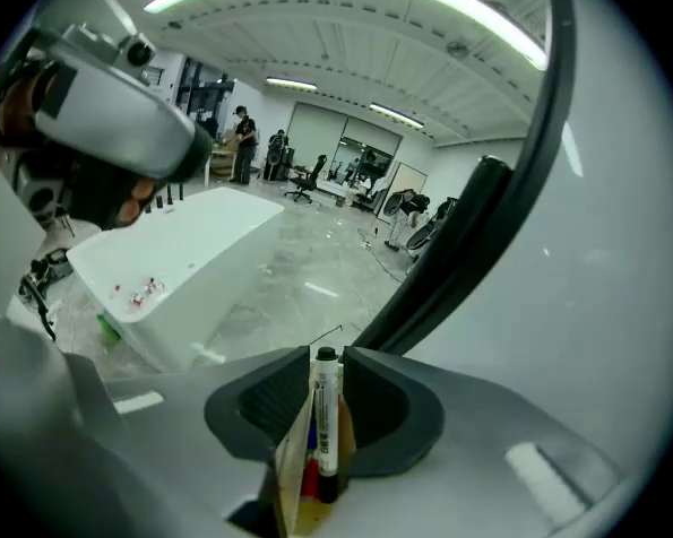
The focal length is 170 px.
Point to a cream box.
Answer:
[288, 480]

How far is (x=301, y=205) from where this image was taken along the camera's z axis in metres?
3.548

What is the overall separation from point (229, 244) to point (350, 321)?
114.2cm

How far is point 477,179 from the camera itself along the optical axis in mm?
72

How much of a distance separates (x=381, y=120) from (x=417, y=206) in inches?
132.70

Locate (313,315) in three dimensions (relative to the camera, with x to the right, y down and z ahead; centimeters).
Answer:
(-19.0, 39.9, 140.7)

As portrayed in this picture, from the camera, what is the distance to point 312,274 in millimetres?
1848

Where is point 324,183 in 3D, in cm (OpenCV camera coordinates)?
(-35.8, -257.1, 477.7)

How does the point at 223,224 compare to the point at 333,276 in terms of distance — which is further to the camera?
the point at 333,276

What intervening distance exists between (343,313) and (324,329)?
0.274 m

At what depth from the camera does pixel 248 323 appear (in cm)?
112.9

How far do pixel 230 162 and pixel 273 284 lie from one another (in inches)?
169.33

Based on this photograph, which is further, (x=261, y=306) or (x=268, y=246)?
(x=268, y=246)

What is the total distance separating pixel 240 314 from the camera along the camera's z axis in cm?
115.8

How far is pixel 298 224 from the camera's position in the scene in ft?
8.957

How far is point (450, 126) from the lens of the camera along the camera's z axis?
2566 millimetres

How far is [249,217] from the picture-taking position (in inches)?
47.16

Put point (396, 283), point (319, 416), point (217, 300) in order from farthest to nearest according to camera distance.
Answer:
1. point (396, 283)
2. point (217, 300)
3. point (319, 416)
